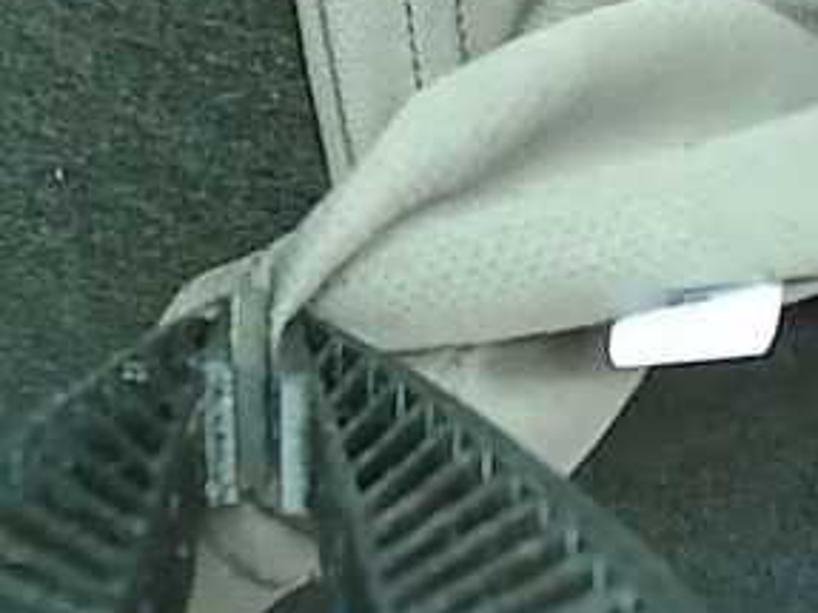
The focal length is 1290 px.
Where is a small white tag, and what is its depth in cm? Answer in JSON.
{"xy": [696, 329], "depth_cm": 15.0}
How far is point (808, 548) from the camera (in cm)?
18.8
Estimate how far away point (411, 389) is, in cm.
11.6
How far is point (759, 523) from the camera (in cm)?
18.7
